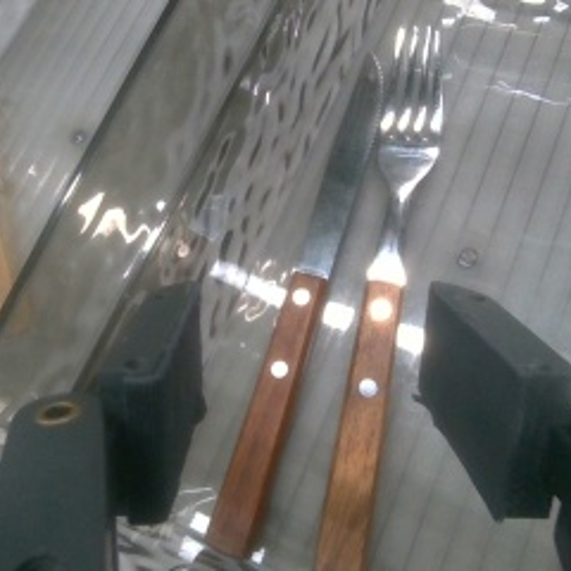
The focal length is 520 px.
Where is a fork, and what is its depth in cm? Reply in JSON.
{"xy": [412, 113], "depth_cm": 21.4}
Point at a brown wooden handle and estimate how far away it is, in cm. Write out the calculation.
Pixel: (243, 498)
Edges: (249, 409), (288, 420)
Size in the image = sqrt((288 - 249)^2 + (420 - 409)^2) = 41 px
True size: about 1.4 cm
Distance from the camera = focal length * true size / size in the image = 520 * 1.4 / 41 = 17.8 cm
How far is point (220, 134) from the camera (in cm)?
14.5
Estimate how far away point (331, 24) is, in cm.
19.4
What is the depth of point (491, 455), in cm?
7.8
